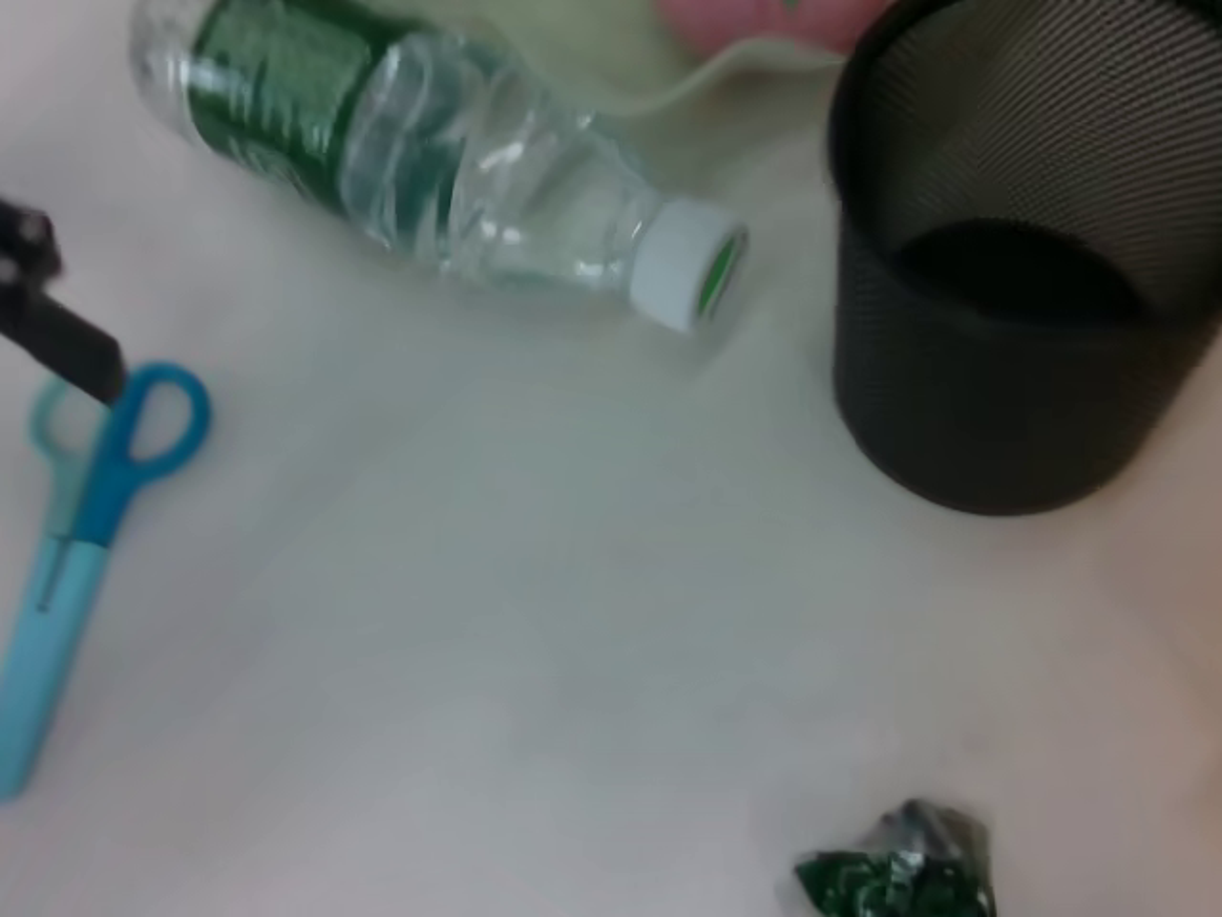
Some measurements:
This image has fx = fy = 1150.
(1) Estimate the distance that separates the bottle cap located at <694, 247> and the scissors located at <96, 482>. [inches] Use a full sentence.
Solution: The distance separating the bottle cap located at <694, 247> and the scissors located at <96, 482> is roughly 7.0 inches.
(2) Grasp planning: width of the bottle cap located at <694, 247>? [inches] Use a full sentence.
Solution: To grasp the bottle cap located at <694, 247>, the gripper must open about 1.0 inches.
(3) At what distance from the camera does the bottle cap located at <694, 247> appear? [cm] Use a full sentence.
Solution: The bottle cap located at <694, 247> has a depth from the camera of 27.6 centimetres.
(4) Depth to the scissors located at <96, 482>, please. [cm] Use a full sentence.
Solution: The distance from the camera to the scissors located at <96, 482> is 32.0 centimetres.
